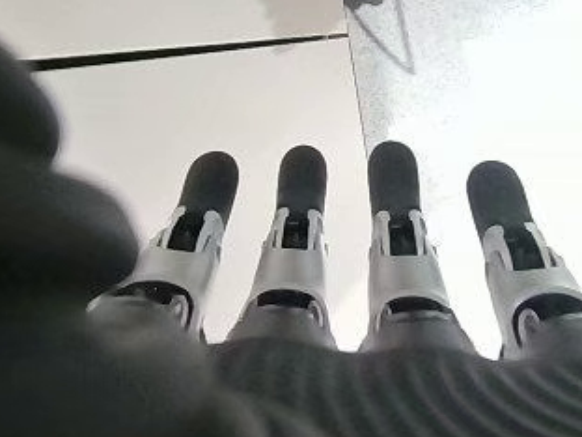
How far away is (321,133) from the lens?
44.3cm

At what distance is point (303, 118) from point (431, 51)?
22.9cm

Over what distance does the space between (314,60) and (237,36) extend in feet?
0.443

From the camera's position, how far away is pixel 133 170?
0.219 meters

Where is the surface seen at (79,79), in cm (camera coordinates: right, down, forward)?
(-6.9, -4.6, 19.2)

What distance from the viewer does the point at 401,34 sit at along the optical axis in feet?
1.869

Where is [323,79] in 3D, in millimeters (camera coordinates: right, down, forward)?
(27, -112, 457)

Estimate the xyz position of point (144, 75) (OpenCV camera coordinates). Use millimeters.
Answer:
(-58, -57, 229)

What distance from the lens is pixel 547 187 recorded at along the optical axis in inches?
22.24

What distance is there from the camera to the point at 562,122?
1.774 ft

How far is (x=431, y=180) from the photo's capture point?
0.604 meters

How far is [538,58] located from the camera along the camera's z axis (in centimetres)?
53.1

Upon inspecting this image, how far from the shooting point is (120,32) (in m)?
0.215

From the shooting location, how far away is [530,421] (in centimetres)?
6.5
